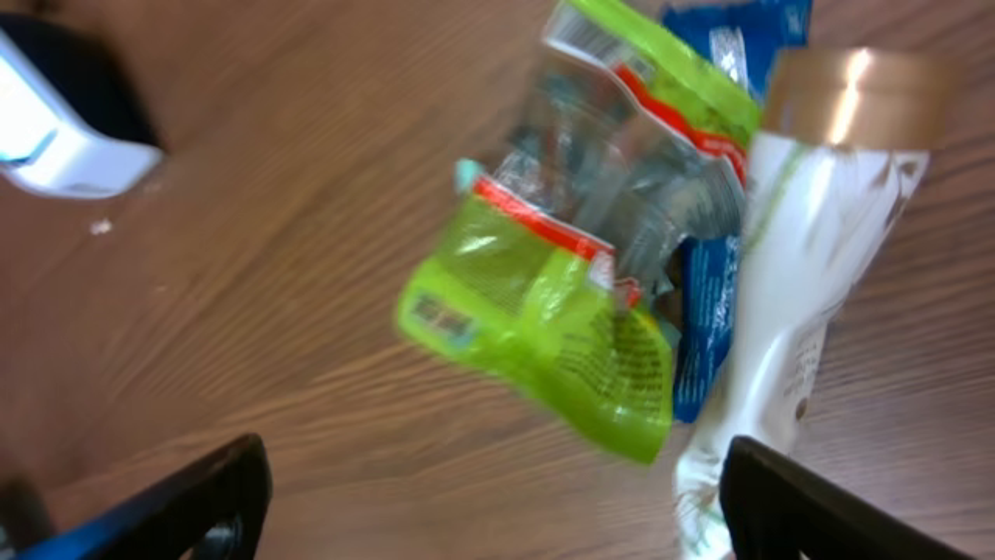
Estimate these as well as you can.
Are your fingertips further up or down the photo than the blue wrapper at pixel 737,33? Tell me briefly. The fingertips are further down in the photo.
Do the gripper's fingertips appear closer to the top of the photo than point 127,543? Yes.
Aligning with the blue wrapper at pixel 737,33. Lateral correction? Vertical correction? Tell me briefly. You'd go 9.6 cm to the right and 7.7 cm up.
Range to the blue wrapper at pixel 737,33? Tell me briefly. Around 19.8 cm.
